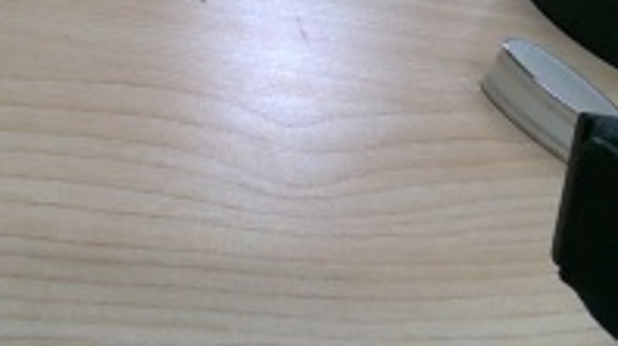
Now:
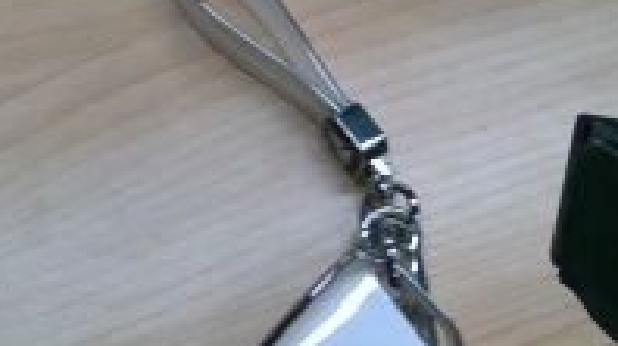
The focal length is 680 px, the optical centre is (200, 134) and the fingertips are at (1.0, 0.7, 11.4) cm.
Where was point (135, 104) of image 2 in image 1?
[462, 156]
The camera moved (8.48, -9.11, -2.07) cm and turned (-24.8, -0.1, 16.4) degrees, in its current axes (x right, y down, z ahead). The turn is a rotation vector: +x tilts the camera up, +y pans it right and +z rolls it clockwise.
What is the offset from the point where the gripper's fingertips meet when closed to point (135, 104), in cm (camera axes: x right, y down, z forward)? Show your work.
Same point in image 1: (462, 156)
Lens distortion: small
Corrected for the turn = (462, 156) rotated by (24.8, 0.1, -16.4) degrees = (442, -238)
Shift in y = -238 - 104 = -342 px
Pixels from centre = -238 - 134 = -372 px
Depth = (focal length · move down - pixels from centre · move ahead) / shift = (680 · (-9.11) - (-372) · (-2.07)) / (-342) = (-6194.8 - 770.04) / (-342) = -6964.84 / (-342) = 20.4 cm
Right of the camera = (x - centre x) · depth / focal length = (135 - 200) · 20.4 / 680 = -1.9 cm
Down from the camera = (y - centre y) · depth / focal length = (104 - 134) · 20.4 / 680 = -0.9 cm
From the fingertips = (right, down, depth) - fingertips = (-1.9, -0.9, 20.4) - (1.0, 0.7, 11.4) = (-2.9, -1.6, 9.0) cm
Is that point where the fingertips would close? no
